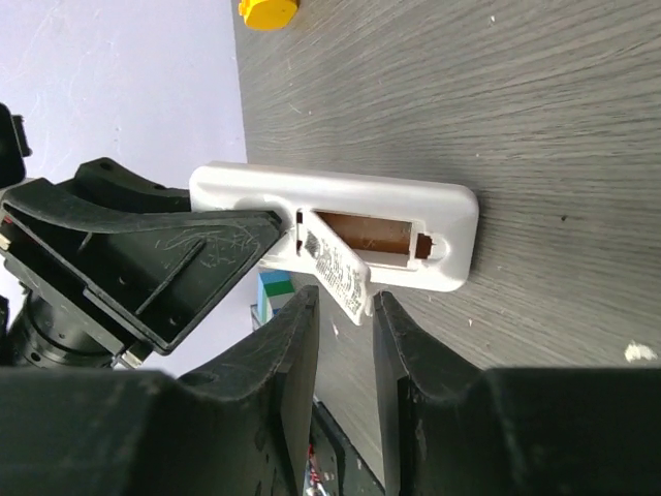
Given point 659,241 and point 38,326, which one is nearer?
point 659,241

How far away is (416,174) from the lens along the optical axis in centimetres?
23.6

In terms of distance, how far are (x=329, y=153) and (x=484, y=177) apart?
17.9 centimetres

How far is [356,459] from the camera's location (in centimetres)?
38.7

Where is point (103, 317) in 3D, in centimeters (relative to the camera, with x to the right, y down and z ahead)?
(-10.6, 3.3, 21.5)

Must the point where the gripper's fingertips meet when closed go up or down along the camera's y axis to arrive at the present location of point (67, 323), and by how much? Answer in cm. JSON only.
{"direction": "down", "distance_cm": 2.1}

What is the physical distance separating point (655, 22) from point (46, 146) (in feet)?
2.323

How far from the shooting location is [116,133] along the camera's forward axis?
0.657 metres

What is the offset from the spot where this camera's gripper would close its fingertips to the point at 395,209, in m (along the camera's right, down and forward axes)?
(0.023, -0.034, 0.040)

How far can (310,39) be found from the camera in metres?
0.355

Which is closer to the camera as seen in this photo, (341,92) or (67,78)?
(341,92)

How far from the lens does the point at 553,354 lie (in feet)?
0.536

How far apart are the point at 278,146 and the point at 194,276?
30.2cm

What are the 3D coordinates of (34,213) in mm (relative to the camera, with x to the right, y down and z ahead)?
(-128, -15, 199)

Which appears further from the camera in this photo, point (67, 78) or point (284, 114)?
point (67, 78)

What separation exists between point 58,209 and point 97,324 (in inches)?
2.17

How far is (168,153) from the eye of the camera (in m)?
0.685

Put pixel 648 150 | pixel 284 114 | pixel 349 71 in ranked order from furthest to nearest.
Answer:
pixel 284 114
pixel 349 71
pixel 648 150

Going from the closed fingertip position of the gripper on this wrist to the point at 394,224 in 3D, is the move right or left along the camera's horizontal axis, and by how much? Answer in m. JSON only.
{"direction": "right", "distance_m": 0.023}

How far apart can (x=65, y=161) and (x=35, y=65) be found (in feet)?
0.417

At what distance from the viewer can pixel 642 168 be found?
0.123 meters

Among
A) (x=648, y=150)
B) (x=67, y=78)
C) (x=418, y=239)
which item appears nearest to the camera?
(x=648, y=150)

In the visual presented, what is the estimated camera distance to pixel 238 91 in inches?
27.47

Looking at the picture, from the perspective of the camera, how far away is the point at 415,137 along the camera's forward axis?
232mm

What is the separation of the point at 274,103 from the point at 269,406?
0.452 m

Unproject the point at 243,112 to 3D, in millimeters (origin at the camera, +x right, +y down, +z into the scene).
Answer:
(-121, -189, 629)

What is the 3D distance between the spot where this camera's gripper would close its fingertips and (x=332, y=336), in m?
0.264
